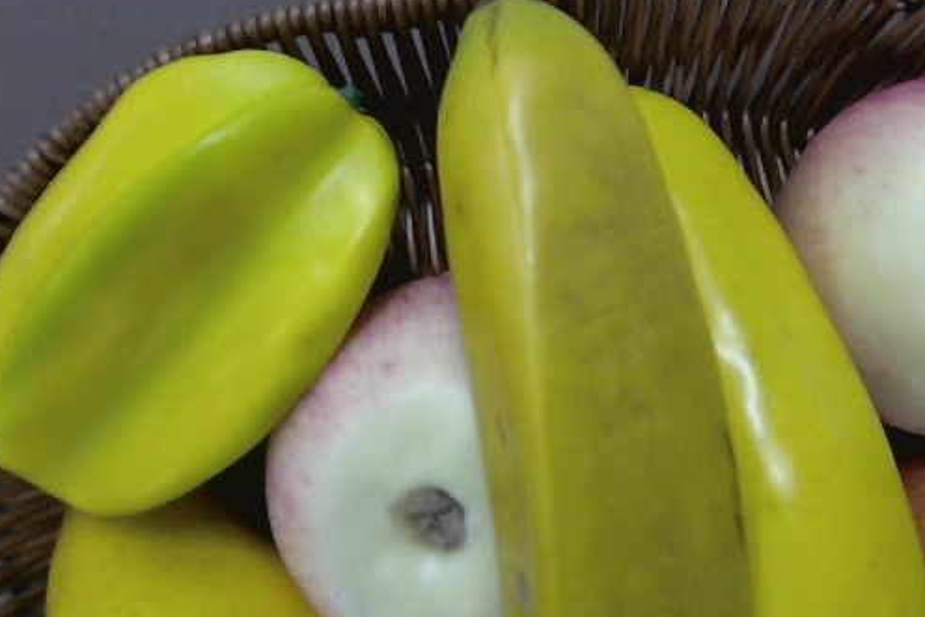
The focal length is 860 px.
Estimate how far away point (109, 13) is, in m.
0.229
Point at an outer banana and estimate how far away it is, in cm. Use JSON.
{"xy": [588, 340], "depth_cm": 13.1}
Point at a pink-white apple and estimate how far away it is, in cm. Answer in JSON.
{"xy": [377, 487], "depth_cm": 16.1}
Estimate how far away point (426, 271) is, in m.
0.229
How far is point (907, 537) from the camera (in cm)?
15.3
